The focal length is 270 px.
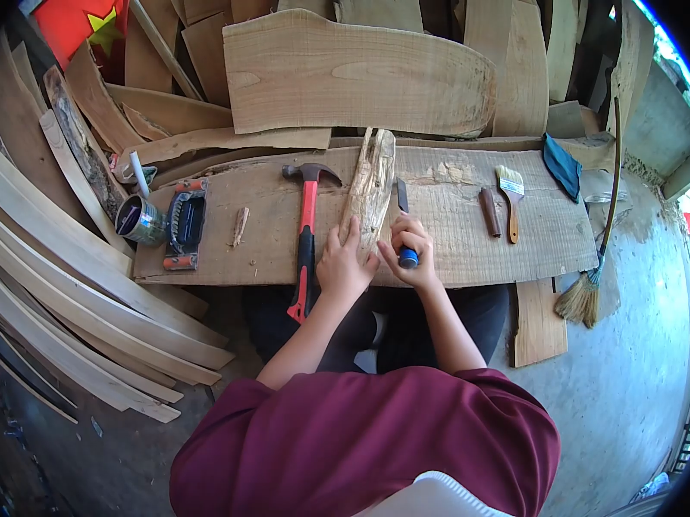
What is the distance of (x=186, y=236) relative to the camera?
0.529 m

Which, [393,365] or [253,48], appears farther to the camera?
[393,365]

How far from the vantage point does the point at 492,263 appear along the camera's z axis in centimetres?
49.8

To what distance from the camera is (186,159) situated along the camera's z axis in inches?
25.55

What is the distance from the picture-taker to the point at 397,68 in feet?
1.571

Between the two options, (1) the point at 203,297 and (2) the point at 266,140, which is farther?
(1) the point at 203,297

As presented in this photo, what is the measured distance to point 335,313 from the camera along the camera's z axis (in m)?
0.426

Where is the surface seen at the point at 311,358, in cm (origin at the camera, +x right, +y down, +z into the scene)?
(-5.6, 16.9, 42.5)

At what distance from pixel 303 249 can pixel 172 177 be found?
48.4cm

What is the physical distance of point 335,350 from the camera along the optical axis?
67.4 centimetres

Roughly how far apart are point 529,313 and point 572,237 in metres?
0.332

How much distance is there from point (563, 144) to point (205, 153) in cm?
108.5

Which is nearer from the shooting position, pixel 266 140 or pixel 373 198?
pixel 373 198

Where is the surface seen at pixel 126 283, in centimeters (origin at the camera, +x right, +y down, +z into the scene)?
(-56.9, 6.2, 51.8)

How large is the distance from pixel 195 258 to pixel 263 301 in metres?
0.191

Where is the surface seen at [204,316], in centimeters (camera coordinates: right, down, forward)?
(-48.4, 19.8, 80.6)

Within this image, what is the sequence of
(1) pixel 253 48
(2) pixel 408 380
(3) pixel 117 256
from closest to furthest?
(2) pixel 408 380
(1) pixel 253 48
(3) pixel 117 256

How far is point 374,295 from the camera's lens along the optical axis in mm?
694

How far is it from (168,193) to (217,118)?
24.5 cm

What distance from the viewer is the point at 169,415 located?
656 mm

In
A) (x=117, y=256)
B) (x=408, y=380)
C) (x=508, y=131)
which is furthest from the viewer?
(x=508, y=131)

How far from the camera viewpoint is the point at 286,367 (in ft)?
1.368

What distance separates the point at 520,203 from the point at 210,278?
735 mm
